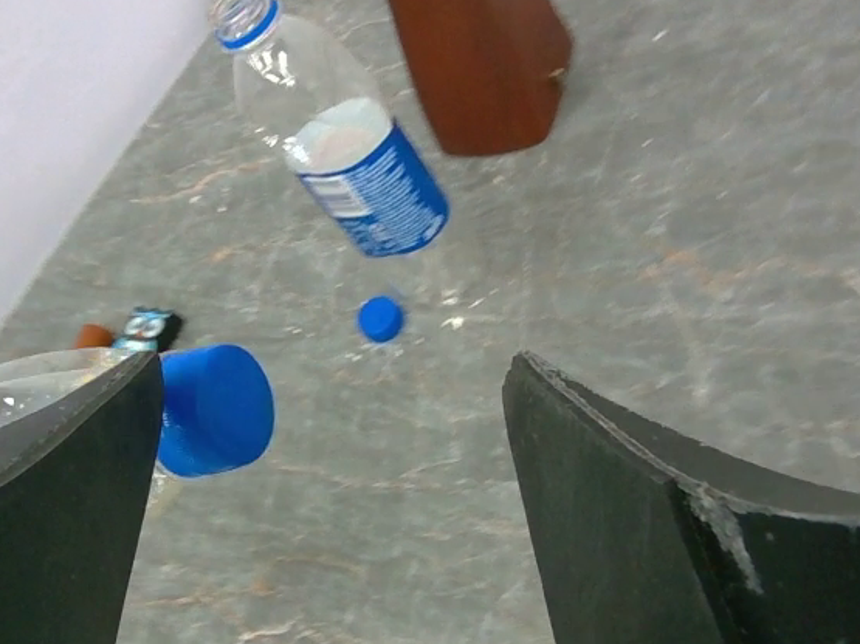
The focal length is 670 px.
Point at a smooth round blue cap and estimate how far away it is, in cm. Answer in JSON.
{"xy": [219, 417], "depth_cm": 15.8}
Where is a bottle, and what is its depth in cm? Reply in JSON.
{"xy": [309, 101], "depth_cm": 30.5}
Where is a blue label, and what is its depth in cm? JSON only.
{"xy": [383, 197], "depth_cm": 34.7}
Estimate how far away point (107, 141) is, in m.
0.851
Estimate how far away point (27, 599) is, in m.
0.083
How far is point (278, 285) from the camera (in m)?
0.526
